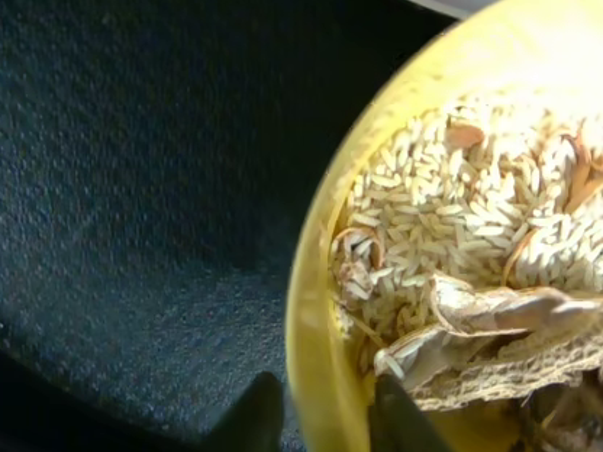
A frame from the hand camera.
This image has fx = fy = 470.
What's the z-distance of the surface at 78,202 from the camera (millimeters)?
It's about 119 mm away.
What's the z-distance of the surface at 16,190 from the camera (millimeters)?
It's about 117 mm away.
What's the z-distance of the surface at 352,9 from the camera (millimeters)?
It's about 116 mm away.
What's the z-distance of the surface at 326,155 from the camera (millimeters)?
It's about 122 mm away.
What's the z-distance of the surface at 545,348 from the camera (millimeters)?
It's about 96 mm away.
